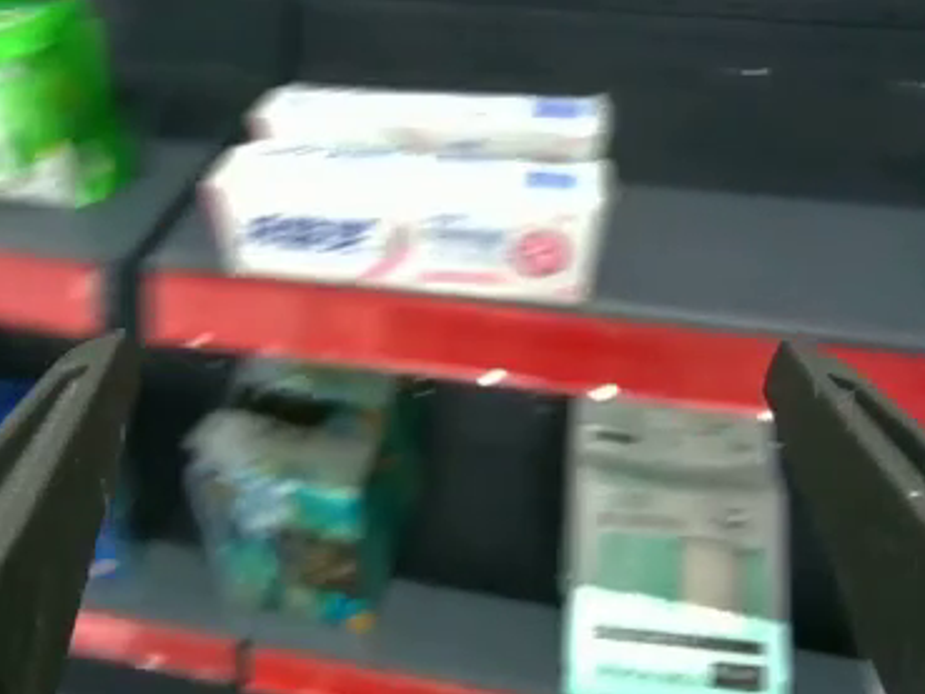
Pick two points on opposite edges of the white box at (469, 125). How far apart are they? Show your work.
True span ≈ 19.3 cm
Edges: (249, 117), (607, 130)
Apparent span = √((607 - 249)² + (130 - 117)²) = 358 px
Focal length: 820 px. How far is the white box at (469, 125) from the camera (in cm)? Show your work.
Depth = focal length × true span / apparent span = 820 × 19.3 / 358 = 44.2 cm
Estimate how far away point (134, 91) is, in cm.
58.7
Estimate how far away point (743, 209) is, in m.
0.468
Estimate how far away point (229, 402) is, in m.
0.623
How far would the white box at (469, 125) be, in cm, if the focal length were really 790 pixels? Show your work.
Depth = focal length × true span / apparent span = 790 × 19.3 / 358 = 42.6 cm
